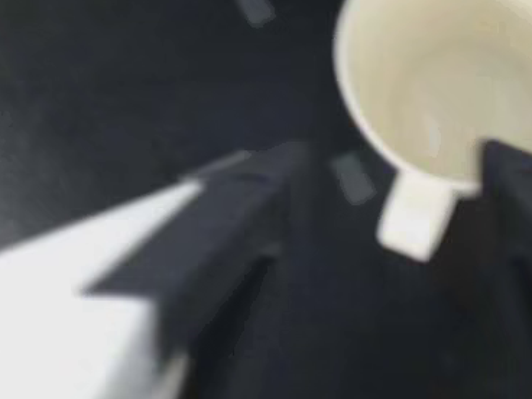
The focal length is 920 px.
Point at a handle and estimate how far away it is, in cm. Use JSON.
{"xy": [419, 201], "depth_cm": 26.9}
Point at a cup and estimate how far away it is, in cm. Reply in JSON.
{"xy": [474, 33], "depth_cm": 34.3}
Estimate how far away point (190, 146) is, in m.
0.348
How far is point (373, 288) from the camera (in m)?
0.336
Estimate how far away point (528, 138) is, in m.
0.342
